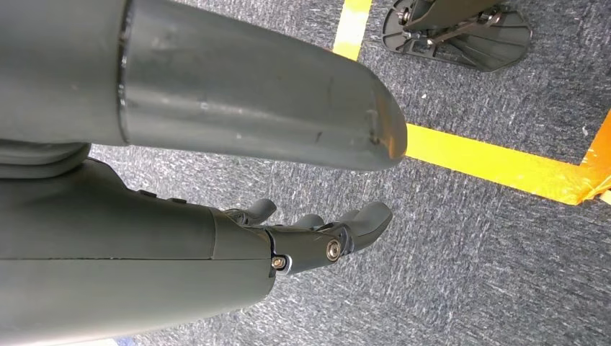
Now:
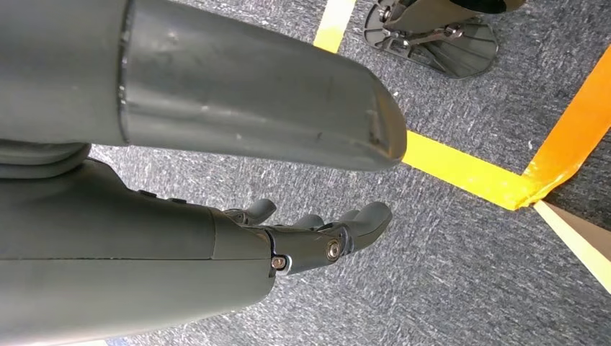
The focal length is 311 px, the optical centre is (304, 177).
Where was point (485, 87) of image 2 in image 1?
[523, 76]
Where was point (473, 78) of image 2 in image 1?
[508, 69]
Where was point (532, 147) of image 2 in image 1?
[587, 133]
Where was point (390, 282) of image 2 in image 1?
[443, 296]
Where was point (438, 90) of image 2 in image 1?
[470, 86]
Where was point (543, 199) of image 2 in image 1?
[609, 188]
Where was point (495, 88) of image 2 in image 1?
[534, 75]
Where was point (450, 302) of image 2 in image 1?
[516, 314]
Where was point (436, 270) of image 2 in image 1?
[494, 279]
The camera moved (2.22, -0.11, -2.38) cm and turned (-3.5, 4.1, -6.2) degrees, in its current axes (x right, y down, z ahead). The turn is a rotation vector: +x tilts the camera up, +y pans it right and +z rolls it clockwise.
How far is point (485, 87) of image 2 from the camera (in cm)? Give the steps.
Match in image 1: (523, 76)
Lens distortion: small
With the camera's turn undone = (523, 76) rotated by (3.5, -4.1, 6.2) degrees = (505, 83)
Shift in x = 505 - 485 = 20 px
Pixels from centre = 505 - 304 = 201 px
Depth = (focal length × move right - pixels from centre × move ahead) / shift = (311 × 2.22 - 201 × (-2.38)) / 20 = (690.42 - (-478.38)) / 20 = 1168.8 / 20 = 58.4 cm
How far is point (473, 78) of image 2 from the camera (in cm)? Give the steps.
Match in image 1: (508, 69)
Lens distortion: small
With the camera's turn undone = (508, 69) rotated by (3.5, -4.1, 6.2) degrees = (492, 74)
Shift in x = 492 - 473 = 19 px
Pixels from centre = 492 - 304 = 188 px
Depth = (focal length × move right - pixels from centre × move ahead) / shift = (311 × 2.22 - 188 × (-2.38)) / 19 = (690.42 - (-447.44)) / 19 = 1137.86 / 19 = 59.9 cm
